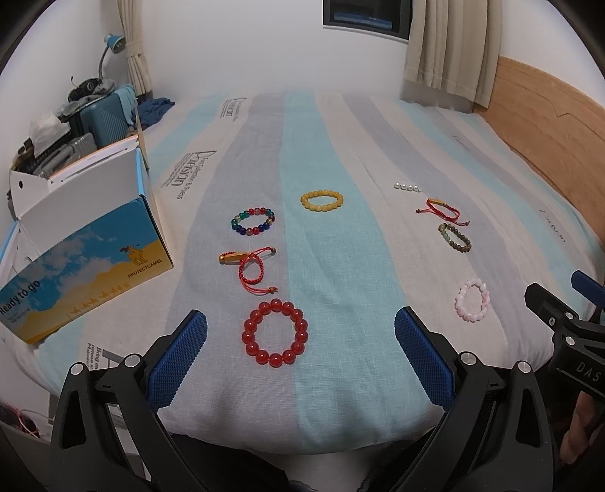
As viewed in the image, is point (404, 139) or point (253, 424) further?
point (404, 139)

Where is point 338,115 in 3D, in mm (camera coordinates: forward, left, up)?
(811, -151, 526)

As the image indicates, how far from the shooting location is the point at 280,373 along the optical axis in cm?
20.4

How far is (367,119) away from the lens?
808 millimetres

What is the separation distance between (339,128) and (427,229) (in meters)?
0.53

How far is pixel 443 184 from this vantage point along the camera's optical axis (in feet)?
1.55

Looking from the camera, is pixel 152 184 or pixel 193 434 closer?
pixel 193 434

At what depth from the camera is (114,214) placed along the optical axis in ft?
0.61

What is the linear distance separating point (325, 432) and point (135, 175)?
0.50 meters

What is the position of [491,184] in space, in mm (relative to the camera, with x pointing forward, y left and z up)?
(511, -579, 194)

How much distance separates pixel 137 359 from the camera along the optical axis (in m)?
0.06

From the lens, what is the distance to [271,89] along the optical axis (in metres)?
1.01

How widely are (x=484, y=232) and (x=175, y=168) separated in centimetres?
71.9

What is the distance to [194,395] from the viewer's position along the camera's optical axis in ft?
0.59

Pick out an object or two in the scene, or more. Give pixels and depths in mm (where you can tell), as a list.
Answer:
- red bead bracelet [275, 332]
- striped bed [340, 159]: 531 mm
- open box [83, 265]

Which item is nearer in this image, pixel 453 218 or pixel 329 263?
pixel 329 263

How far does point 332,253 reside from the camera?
0.31 meters

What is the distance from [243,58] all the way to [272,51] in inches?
6.04
